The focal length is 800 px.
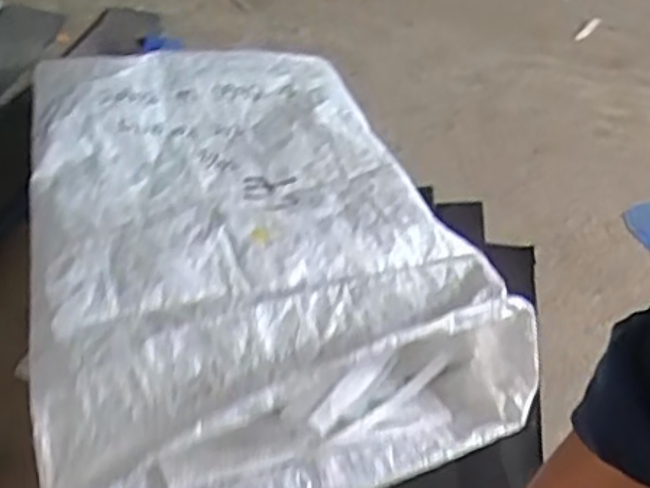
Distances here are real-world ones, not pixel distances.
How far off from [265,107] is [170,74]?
14.8 centimetres

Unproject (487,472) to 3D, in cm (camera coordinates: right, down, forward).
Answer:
(15.0, 21.3, 75.4)

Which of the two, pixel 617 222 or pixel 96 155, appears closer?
pixel 96 155

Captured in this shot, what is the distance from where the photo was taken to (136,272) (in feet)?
2.709

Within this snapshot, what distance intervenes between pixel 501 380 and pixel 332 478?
194 millimetres

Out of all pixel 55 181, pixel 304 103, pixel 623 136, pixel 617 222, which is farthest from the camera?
pixel 623 136

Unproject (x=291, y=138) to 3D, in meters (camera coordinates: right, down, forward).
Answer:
(-0.046, -0.140, 1.081)

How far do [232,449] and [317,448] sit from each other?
80 mm

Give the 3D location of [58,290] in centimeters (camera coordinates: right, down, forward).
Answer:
(-27.2, 4.7, 79.7)

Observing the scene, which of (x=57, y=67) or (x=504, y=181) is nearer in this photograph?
(x=57, y=67)

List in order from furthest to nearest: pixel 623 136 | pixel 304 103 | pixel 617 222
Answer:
pixel 623 136
pixel 617 222
pixel 304 103

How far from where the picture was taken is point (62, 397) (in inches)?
27.97

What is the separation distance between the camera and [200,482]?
2.351 ft

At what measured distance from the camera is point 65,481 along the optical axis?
63.3 cm

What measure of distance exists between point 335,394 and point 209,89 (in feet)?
1.859

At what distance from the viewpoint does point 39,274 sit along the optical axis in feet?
2.665

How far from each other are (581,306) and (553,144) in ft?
1.313

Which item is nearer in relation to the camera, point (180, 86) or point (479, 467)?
point (479, 467)

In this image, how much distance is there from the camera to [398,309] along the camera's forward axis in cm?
76.4

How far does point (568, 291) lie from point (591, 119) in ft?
1.562

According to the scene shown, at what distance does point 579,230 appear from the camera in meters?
1.238

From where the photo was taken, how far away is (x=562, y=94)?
157.7 centimetres

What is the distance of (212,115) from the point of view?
1095mm
